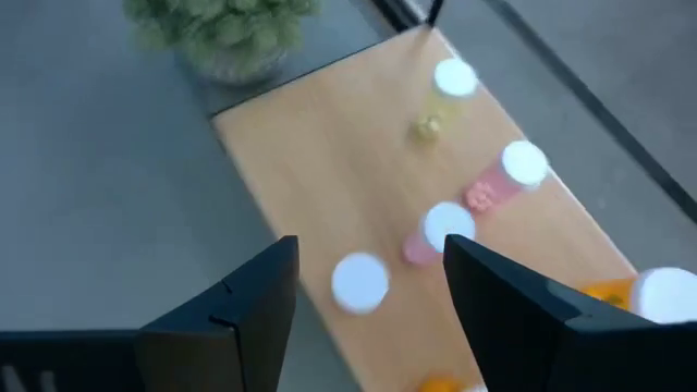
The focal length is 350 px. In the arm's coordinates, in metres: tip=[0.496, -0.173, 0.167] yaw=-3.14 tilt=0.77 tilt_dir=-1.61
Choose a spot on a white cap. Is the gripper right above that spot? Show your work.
White cap: pixel (359, 277)
Spot straight below the gripper: (362, 286)
Offset right in the image ≈ -0.001 m
Offset up in the image ≈ 0.005 m
Image right, in the arm's axes = (cos(yaw), sin(yaw)) = (cos(-3.14), sin(-3.14)) = (-1.000, -0.002)
Image up, in the arm's axes = (-sin(yaw), cos(yaw)) = (0.002, -1.000)
Move = offset right × image right + offset up × image up = -0.001 × (-1.000, -0.002) + 0.005 × (0.002, -1.000) = (0.001, -0.005) m
Goal = tip + move = (0.496, -0.173) + (0.001, -0.005) = (0.497, -0.178) m
Distance to move = √(0.001² + (-0.005)²) = 0.005 m
Lined up (within 0.02 m)? 0.005 < 0.02, so yes
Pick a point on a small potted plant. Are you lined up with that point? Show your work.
Small potted plant: pixel (233, 36)
Spot straight below the gripper: (362, 286)
Offset right in the image ≈ -0.081 m
Offset up in the image ≈ 0.159 m
Image right, in the arm's axes = (cos(yaw), sin(yaw)) = (cos(-3.14), sin(-3.14)) = (-1.000, -0.002)
Image up, in the arm's axes = (-sin(yaw), cos(yaw)) = (0.002, -1.000)
Move = offset right × image right + offset up × image up = -0.081 × (-1.000, -0.002) + 0.159 × (0.002, -1.000) = (0.081, -0.159) m
Goal = tip + move = (0.496, -0.173) + (0.081, -0.159) = (0.577, -0.332) m
Distance to move = √(0.081² + (-0.159)²) = 0.178 m
Lined up (within 0.02 m)? 0.178 ≥ 0.02, so no
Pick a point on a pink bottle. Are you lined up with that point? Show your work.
Pink bottle: pixel (516, 173)
Spot straight below the gripper: (362, 286)
Offset right in the image ≈ 0.084 m
Offset up in the image ≈ 0.061 m
Image right, in the arm's axes = (cos(yaw), sin(yaw)) = (cos(-3.14), sin(-3.14)) = (-1.000, -0.002)
Image up, in the arm's axes = (-sin(yaw), cos(yaw)) = (0.002, -1.000)
Move = offset right × image right + offset up × image up = 0.084 × (-1.000, -0.002) + 0.061 × (0.002, -1.000) = (-0.084, -0.061) m
Goal = tip + move = (0.496, -0.173) + (-0.084, -0.061) = (0.412, -0.234) m
Distance to move = √((-0.084)² + (-0.061)²) = 0.104 m
Lined up (within 0.02 m)? 0.104 ≥ 0.02, so no
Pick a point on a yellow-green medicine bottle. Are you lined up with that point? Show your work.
Yellow-green medicine bottle: pixel (453, 86)
Spot straight below the gripper: (362, 286)
Offset right in the image ≈ 0.055 m
Offset up in the image ≈ 0.116 m
Image right, in the arm's axes = (cos(yaw), sin(yaw)) = (cos(-3.14), sin(-3.14)) = (-1.000, -0.002)
Image up, in the arm's axes = (-sin(yaw), cos(yaw)) = (0.002, -1.000)
Move = offset right × image right + offset up × image up = 0.055 × (-1.000, -0.002) + 0.116 × (0.002, -1.000) = (-0.055, -0.116) m
Goal = tip + move = (0.496, -0.173) + (-0.055, -0.116) = (0.441, -0.289) m
Distance to move = √((-0.055)² + (-0.116)²) = 0.128 m
Lined up (within 0.02 m)? 0.128 ≥ 0.02, so no
